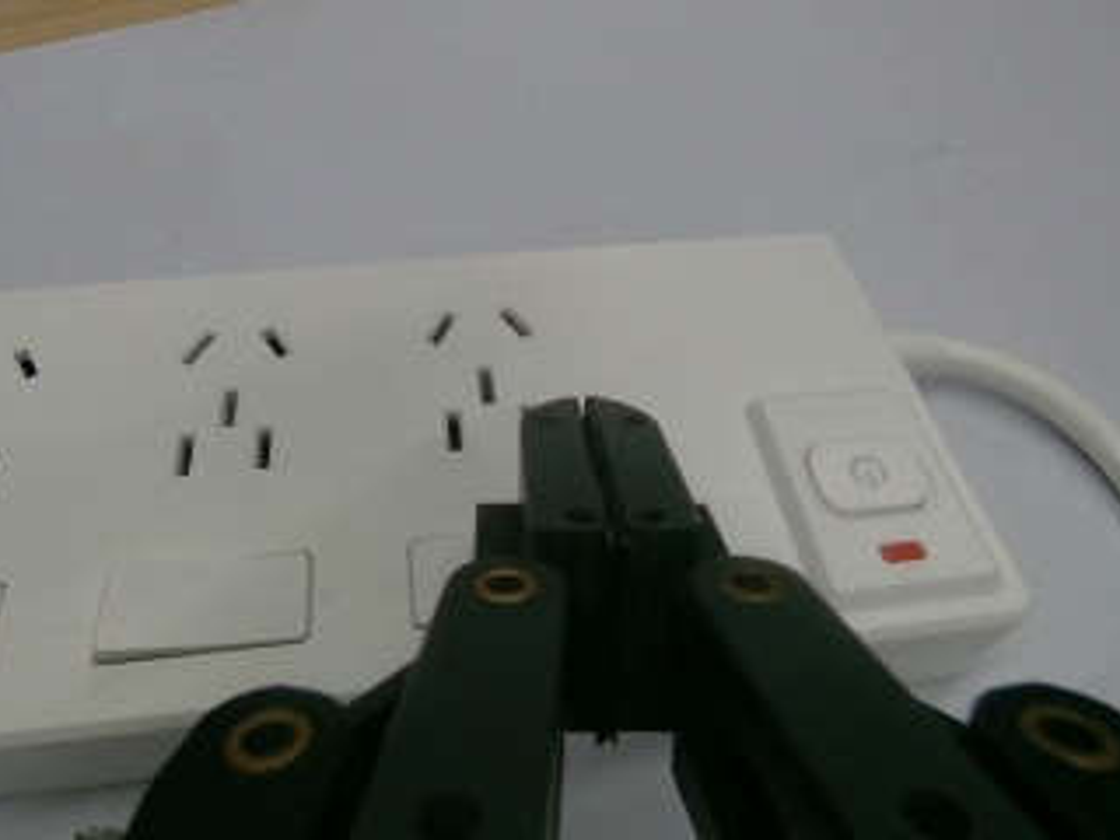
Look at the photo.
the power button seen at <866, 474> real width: 1.8 centimeters
